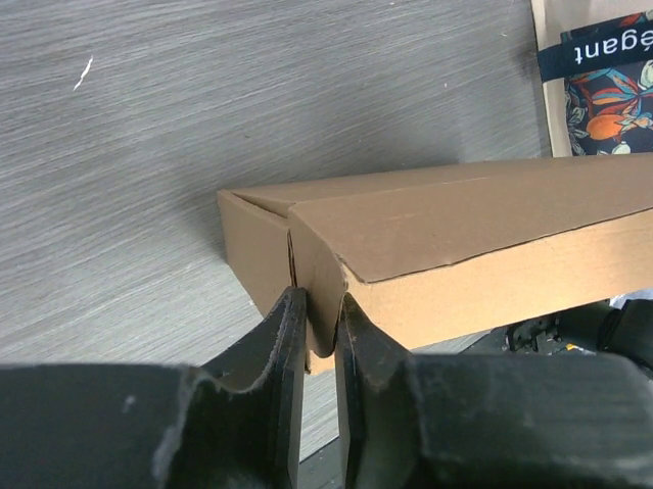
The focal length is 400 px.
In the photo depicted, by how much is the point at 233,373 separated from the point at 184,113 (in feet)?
0.867

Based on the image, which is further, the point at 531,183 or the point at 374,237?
the point at 531,183

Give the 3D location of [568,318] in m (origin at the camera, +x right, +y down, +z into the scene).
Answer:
(0.309, 0.094, 0.505)

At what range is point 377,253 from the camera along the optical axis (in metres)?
0.132

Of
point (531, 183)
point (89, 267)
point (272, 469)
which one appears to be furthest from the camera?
point (89, 267)

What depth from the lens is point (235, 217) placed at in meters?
0.252

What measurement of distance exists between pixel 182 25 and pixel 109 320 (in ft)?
0.716

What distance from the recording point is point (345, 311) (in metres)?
0.115

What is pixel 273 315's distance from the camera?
109 mm

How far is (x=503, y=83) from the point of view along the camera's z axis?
427 millimetres

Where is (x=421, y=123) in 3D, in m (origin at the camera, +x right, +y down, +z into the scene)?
(0.092, -0.118, 0.388)

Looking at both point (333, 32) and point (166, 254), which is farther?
point (333, 32)

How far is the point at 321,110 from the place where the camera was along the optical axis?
1.114ft

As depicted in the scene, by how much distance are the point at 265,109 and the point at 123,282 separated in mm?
170

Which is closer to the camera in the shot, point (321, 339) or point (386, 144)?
point (321, 339)

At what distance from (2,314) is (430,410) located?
322 millimetres

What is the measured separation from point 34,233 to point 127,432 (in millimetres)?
294

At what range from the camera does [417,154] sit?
39.1cm

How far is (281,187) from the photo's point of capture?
28.6 centimetres

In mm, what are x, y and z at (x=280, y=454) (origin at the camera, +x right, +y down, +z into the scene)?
(-8, 35, 66)

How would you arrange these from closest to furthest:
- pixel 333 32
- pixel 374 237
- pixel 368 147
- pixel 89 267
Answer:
pixel 374 237, pixel 89 267, pixel 333 32, pixel 368 147

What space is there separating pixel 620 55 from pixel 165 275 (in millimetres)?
460

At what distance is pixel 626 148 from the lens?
1.358 ft
